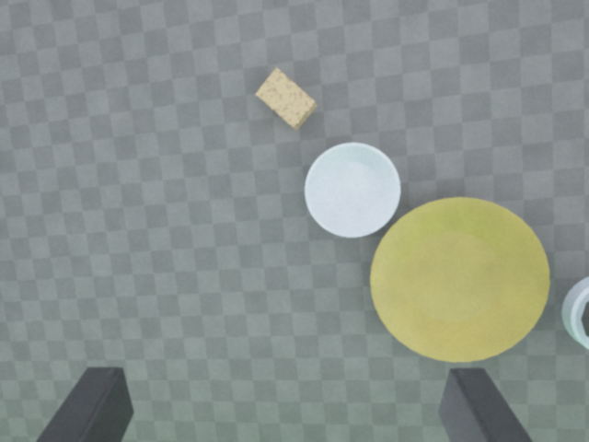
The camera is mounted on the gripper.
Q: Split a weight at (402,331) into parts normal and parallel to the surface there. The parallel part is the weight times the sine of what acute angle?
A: approx. 27°
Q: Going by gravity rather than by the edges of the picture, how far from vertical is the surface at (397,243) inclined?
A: approx. 63°
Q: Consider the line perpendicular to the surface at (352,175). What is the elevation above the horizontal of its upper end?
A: approx. 90°
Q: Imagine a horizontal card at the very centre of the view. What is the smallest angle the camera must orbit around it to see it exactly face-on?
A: approx. 11°
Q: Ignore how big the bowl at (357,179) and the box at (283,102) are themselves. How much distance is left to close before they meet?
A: approx. 4.5 cm
